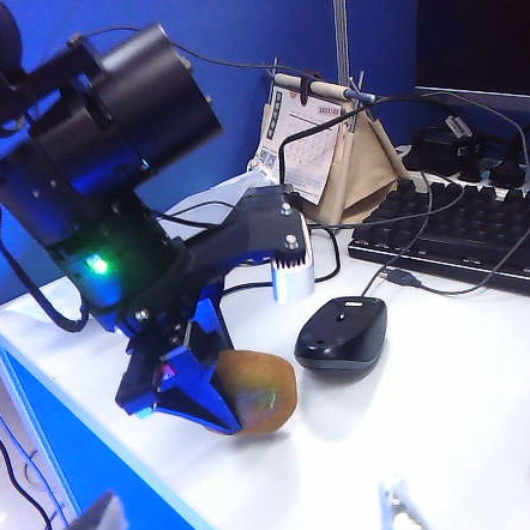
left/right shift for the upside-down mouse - 34mm right.
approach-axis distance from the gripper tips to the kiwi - 190mm.
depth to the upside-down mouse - 402mm.
